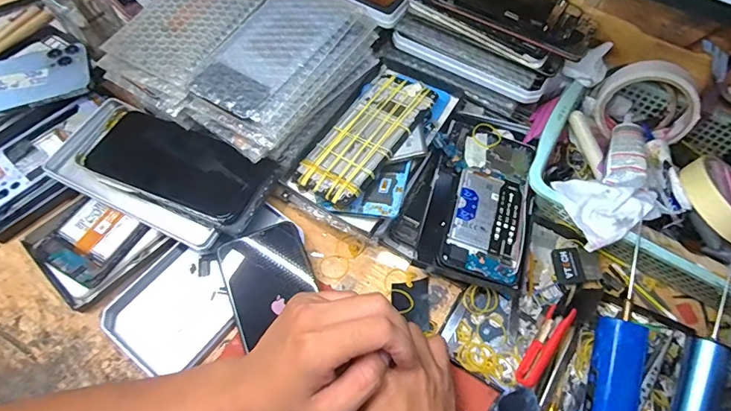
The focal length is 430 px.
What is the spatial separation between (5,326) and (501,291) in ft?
1.459

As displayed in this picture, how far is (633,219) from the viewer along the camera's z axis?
0.360m

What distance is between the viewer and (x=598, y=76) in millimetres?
428

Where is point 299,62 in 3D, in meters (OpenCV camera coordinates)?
(-0.059, -0.131, 0.391)

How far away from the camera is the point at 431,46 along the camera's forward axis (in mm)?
448

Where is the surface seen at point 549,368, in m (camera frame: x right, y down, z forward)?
(0.163, 0.144, 0.373)

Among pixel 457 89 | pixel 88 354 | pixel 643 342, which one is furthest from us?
pixel 457 89

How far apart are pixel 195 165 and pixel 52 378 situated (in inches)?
8.82

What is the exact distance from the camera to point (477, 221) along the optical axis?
0.400m

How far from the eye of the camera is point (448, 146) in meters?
0.422

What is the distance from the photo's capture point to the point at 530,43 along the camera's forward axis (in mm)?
400

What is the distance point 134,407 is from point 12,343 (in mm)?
172

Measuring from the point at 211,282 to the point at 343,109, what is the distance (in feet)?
0.712

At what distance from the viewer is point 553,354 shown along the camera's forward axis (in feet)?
1.214

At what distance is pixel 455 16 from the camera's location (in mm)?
422

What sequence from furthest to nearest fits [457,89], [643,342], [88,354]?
[457,89], [88,354], [643,342]

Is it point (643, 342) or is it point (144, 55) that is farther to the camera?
point (144, 55)

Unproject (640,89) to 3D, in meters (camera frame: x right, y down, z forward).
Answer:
(0.299, -0.126, 0.442)

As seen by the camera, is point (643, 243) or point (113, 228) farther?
point (113, 228)

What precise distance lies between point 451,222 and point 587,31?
0.763 feet

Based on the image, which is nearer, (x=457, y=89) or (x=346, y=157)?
(x=346, y=157)

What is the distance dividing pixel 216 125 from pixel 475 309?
29.4 cm

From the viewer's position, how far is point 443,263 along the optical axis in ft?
1.254
